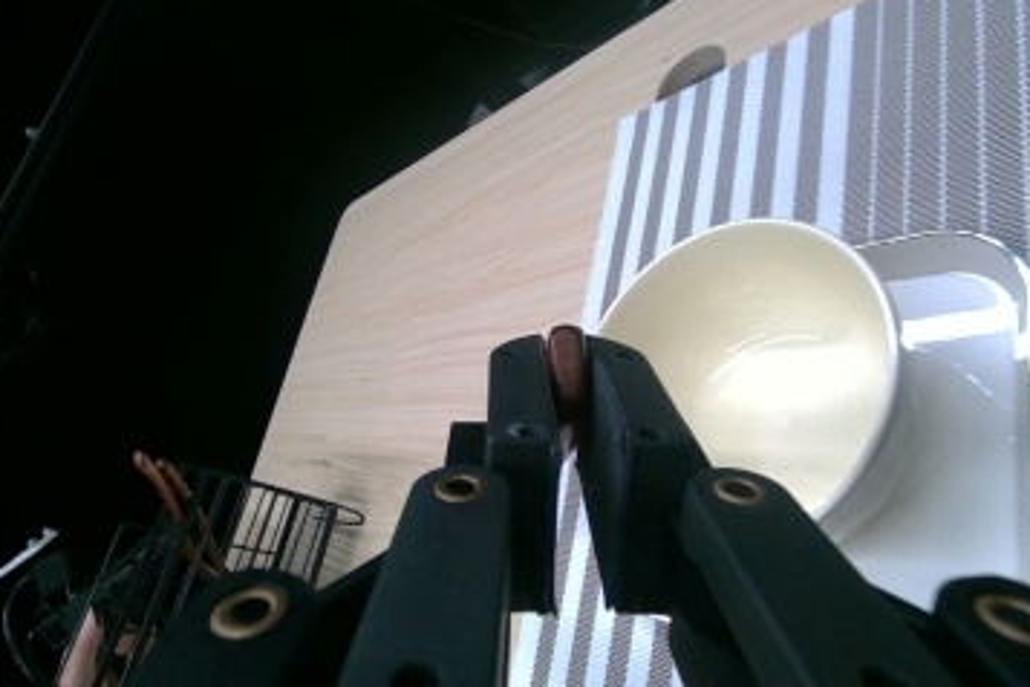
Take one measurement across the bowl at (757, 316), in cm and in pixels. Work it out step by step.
Real span ≈ 10.7 cm
Edges: (684, 242), (894, 480)
Apparent span = √((894 − 684)² + (480 − 242)²) = 317 px
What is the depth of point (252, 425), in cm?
128.8
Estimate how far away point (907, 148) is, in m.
0.26
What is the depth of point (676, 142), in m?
0.37
